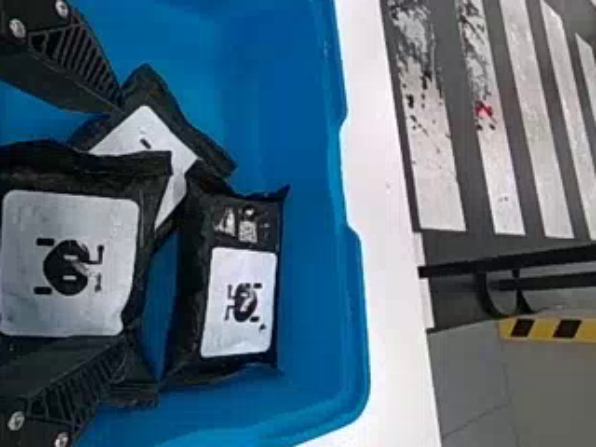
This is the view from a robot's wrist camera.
> the depth at pixel (x=311, y=393)?
(1) 256 mm
(2) 145 mm
(3) 452 mm
1
> Along the viewing direction, how far away is pixel (x=516, y=58)?
(1) 7753 mm
(2) 3157 mm
(3) 4947 mm
2
> Estimate the camera's range to pixel (x=174, y=185).
(1) 528 mm
(2) 2405 mm
(3) 1127 mm
(4) 248 mm
4
> Does pixel (x=10, y=138) or pixel (x=501, y=354) sit farther from the camera?
(1) pixel (x=10, y=138)
(2) pixel (x=501, y=354)
2
